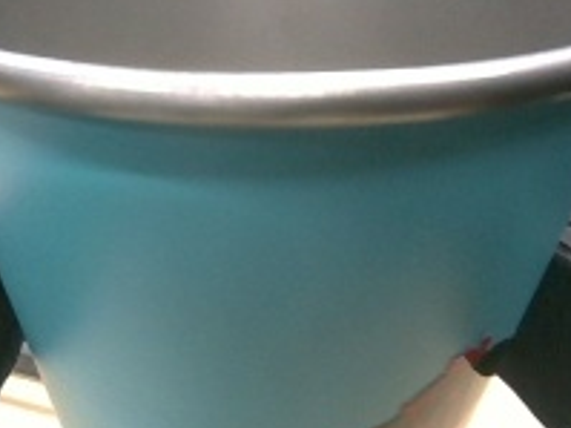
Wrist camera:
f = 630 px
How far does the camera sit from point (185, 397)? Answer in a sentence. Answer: The depth of point (185, 397) is 6.1 centimetres.
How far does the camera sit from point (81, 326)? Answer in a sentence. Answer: The depth of point (81, 326) is 5.9 centimetres.
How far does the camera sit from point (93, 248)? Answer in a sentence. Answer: The depth of point (93, 248) is 5.1 centimetres.
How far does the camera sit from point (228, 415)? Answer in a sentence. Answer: The depth of point (228, 415) is 6.1 centimetres.
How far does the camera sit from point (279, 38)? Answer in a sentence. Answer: The depth of point (279, 38) is 11.8 centimetres.
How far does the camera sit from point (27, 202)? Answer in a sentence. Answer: The depth of point (27, 202) is 5.1 centimetres.
